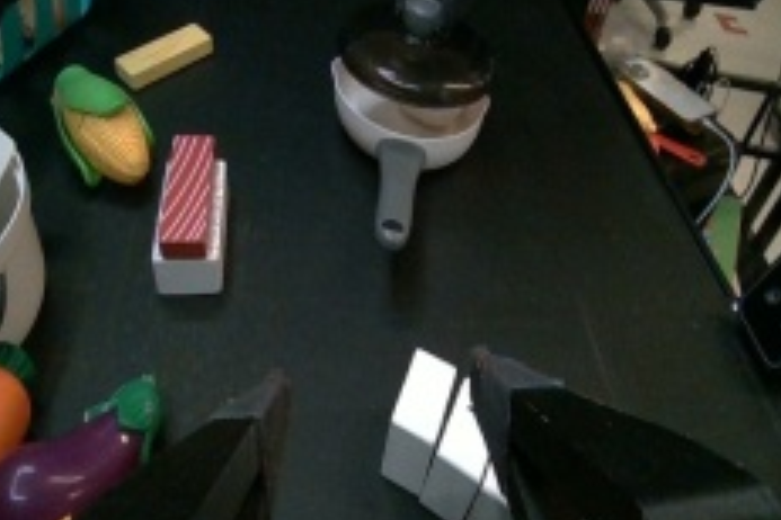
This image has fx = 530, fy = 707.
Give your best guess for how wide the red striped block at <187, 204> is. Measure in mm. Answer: 27
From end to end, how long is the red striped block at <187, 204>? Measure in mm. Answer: 74
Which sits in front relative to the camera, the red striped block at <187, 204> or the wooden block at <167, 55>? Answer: red striped block
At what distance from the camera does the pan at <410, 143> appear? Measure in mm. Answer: 344
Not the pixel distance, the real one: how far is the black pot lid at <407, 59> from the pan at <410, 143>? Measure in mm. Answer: 47
